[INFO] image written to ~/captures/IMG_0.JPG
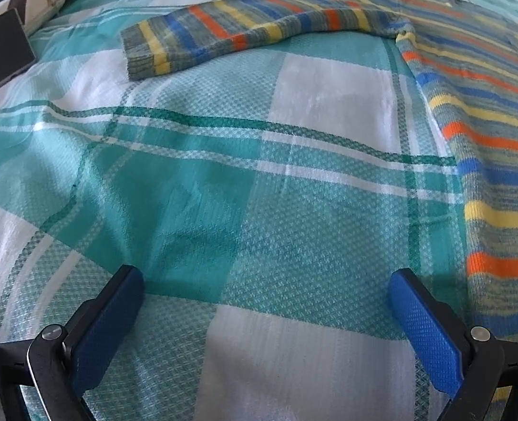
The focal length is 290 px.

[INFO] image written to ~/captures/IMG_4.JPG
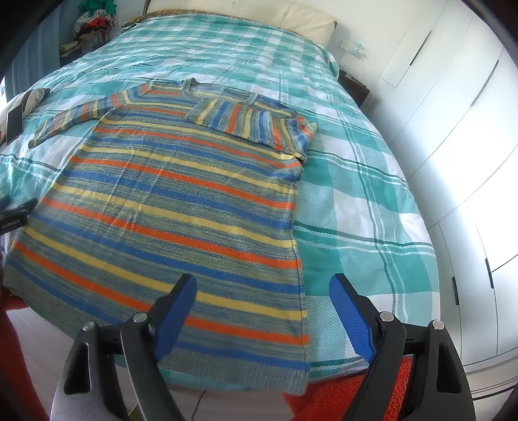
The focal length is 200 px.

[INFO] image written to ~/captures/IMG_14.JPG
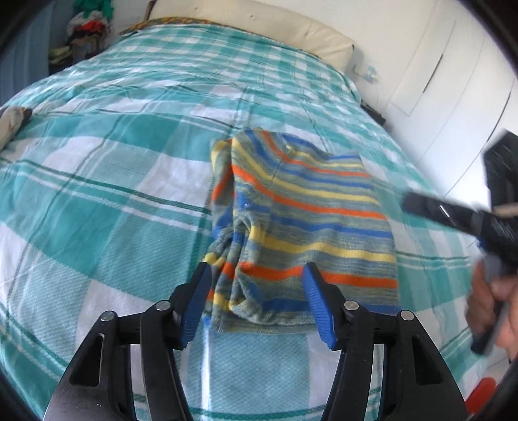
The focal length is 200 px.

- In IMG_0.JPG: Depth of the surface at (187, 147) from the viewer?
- approximately 0.142 m
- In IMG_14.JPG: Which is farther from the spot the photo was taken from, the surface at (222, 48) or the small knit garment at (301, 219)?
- the surface at (222, 48)
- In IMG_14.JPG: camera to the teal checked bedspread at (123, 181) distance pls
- approximately 0.179 m
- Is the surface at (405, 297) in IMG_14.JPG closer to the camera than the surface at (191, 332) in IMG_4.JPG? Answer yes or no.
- no
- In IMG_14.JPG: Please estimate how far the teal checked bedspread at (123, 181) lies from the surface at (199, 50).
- approximately 1.120 m
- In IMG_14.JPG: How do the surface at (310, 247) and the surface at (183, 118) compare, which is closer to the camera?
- the surface at (310, 247)
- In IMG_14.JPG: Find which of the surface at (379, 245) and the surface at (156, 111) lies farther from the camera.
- the surface at (156, 111)
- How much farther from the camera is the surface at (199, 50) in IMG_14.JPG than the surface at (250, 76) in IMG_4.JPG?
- 0.320 m
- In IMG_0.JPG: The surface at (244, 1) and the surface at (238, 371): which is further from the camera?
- the surface at (244, 1)
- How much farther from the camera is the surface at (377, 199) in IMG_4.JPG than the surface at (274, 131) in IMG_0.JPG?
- 0.175 m
